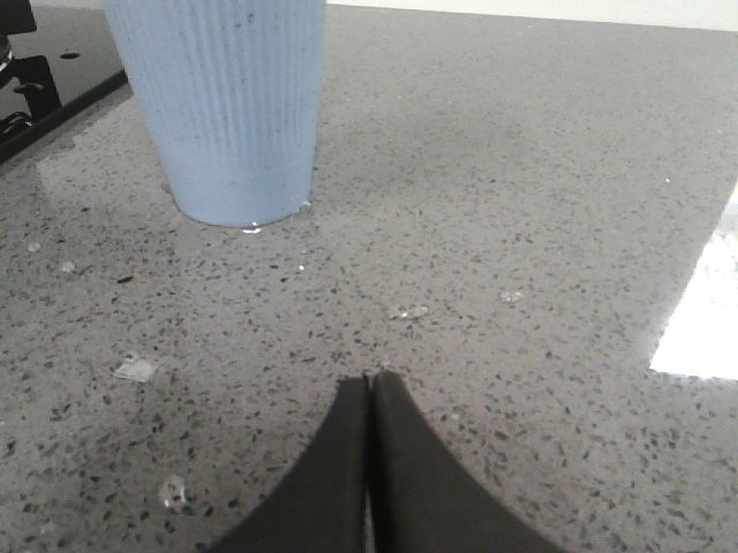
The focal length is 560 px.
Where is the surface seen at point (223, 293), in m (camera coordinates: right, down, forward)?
(-0.051, 0.010, 0.193)

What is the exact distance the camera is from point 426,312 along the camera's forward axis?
0.624 ft

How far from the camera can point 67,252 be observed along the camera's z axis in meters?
0.207

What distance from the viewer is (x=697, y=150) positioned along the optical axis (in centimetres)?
29.9

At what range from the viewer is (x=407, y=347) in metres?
0.177

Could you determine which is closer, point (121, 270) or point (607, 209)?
point (121, 270)

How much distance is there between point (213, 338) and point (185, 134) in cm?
7.1

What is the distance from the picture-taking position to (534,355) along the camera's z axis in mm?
177

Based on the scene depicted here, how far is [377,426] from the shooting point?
92 millimetres

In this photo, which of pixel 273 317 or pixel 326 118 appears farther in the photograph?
pixel 326 118

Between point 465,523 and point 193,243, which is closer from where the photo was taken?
point 465,523

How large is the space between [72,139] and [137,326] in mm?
146

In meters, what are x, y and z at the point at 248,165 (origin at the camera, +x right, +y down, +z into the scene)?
(-0.045, -0.036, 0.205)

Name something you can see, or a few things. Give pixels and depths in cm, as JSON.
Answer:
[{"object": "light blue ribbed cup", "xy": [221, 104], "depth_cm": 18.3}]

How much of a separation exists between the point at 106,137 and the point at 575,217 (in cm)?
22.6

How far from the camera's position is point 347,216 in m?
0.235

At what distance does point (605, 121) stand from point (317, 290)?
219 mm

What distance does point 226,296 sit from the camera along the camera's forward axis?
0.192 meters
